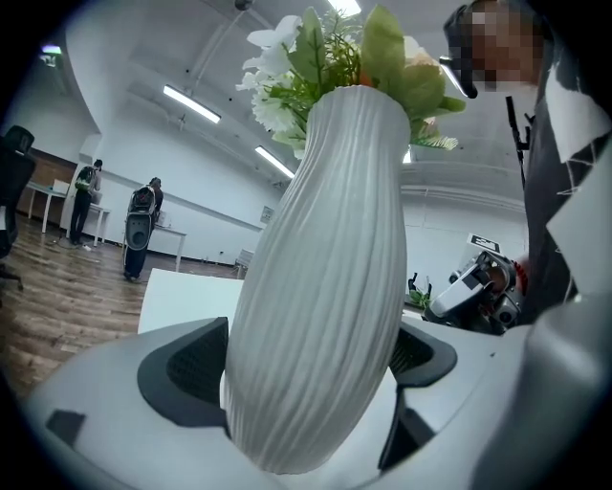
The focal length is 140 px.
Estimate the distance from the camera to the white ribbed vase located at (x=319, y=287). (Unit: cm) Reply in plain English. About 6.8 centimetres from the camera.
Estimate the distance from the camera to the spot at (x=187, y=145). (Unit: cm) Reply in plain English. About 260.0 centimetres from the camera.
Estimate the distance from the camera to the spot at (x=274, y=274). (Unit: cm) Reply in plain English. About 7.4 centimetres from the camera.
Estimate the distance from the camera to the spot at (x=349, y=219). (Unit: cm) Reply in plain English. About 7.7 centimetres from the camera.
